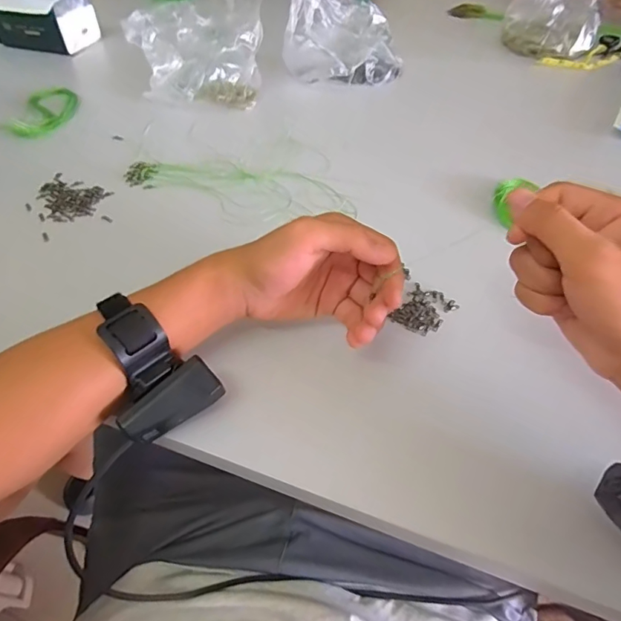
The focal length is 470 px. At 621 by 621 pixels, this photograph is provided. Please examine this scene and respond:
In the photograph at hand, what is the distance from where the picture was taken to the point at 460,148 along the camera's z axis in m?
0.621

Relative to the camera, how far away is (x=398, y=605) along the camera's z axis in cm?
39.2

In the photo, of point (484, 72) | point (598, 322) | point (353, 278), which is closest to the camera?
point (598, 322)

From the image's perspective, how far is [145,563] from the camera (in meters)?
0.418

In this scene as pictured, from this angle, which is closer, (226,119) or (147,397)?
(147,397)

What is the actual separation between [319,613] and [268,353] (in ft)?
0.668

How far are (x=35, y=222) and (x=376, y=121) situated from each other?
0.445 metres

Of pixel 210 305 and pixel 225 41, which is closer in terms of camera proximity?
pixel 210 305

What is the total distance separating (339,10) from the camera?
2.246ft

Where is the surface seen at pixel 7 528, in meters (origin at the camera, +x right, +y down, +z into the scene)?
(-0.278, 0.200, 0.422)

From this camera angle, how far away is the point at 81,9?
78.7 cm

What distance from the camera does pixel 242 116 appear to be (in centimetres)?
62.8

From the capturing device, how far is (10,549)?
0.403 meters

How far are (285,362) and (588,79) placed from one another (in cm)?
65.6

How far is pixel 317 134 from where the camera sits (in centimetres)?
61.2

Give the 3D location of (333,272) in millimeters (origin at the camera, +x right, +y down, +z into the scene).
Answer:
(18, -29, 365)

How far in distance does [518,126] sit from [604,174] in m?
0.134

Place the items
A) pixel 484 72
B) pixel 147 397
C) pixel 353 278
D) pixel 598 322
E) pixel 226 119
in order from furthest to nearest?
pixel 484 72
pixel 226 119
pixel 353 278
pixel 147 397
pixel 598 322

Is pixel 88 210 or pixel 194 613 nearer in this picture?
pixel 194 613

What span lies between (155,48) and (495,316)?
0.549 metres

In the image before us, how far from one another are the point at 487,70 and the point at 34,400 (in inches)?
30.34

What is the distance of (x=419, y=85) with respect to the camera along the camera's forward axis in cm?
71.6

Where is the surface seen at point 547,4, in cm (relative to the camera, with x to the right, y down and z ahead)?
(36.8, -47.7, 74.7)
